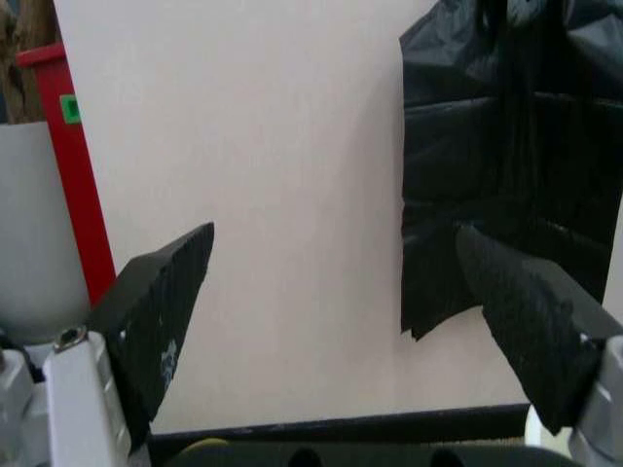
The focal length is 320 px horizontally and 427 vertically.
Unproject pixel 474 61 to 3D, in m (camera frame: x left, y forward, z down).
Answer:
(-0.201, 0.388, -0.161)

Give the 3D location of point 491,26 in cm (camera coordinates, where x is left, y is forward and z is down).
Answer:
(-22.0, 38.5, -19.3)

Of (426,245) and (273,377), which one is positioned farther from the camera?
(273,377)

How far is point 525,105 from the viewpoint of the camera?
424 mm

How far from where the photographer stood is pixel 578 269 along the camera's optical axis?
45.2 centimetres

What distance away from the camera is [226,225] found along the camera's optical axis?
50.4cm

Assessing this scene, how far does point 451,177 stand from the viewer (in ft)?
1.43

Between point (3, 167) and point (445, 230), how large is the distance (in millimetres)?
876

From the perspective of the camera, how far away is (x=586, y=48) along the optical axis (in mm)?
369

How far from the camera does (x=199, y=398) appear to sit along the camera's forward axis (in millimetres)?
580

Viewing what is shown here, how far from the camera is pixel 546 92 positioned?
0.41m

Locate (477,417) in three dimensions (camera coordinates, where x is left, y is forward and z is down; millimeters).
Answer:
(-305, 579, 253)

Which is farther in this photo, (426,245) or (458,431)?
(458,431)

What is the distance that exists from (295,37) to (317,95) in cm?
6.7

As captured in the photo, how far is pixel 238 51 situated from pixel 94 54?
210mm

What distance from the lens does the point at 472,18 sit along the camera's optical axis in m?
0.38

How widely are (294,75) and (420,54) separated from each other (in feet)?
0.57

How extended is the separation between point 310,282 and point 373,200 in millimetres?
144

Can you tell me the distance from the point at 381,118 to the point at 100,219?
0.56m

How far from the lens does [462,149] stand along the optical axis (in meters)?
0.43
